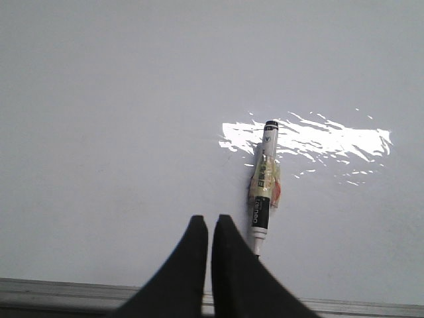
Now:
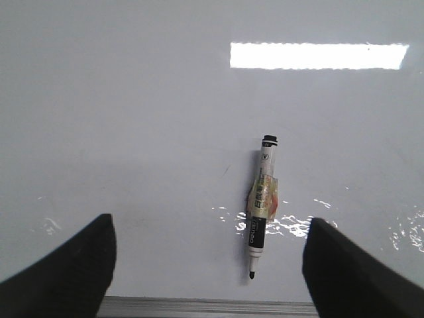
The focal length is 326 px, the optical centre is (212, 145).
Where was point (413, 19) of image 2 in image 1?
[393, 43]
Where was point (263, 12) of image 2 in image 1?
[261, 33]
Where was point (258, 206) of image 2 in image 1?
[261, 185]
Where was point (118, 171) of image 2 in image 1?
[120, 156]
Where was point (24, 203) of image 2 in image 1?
[20, 182]
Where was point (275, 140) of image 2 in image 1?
[276, 125]
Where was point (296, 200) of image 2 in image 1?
[299, 190]
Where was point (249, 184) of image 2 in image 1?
[251, 173]
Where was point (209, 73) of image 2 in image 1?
[213, 77]
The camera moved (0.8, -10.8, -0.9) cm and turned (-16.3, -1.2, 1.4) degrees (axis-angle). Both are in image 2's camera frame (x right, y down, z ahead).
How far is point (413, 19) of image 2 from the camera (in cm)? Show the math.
Same point in image 1: (393, 43)
Lens distortion: small
Without the rotation = (393, 43) rotated by (16.3, 1.2, -1.4) degrees = (426, -80)
Shift in y = -80 - 19 = -99 px
Pixels from centre = -80 - 145 = -225 px
Depth = (focal length * move down - pixels from centre * move ahead) / shift = (326 * (-10.8) - (-225) * (-0.9)) / (-99) = (-3520.8 - 202.5) / (-99) = -3723.3 / (-99) = 37.6 cm
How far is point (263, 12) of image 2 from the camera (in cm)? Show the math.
Same point in image 1: (261, 33)
Lens distortion: small
Without the rotation = (261, 33) rotated by (16.3, 1.2, -1.4) degrees = (272, -88)
Shift in y = -88 - 12 = -100 px
Pixels from centre = -88 - 145 = -233 px
Depth = (focal length * move down - pixels from centre * move ahead) / shift = (326 * (-10.8) - (-233) * (-0.9)) / (-100) = (-3520.8 - 209.7) / (-100) = -3730.5 / (-100) = 37.3 cm
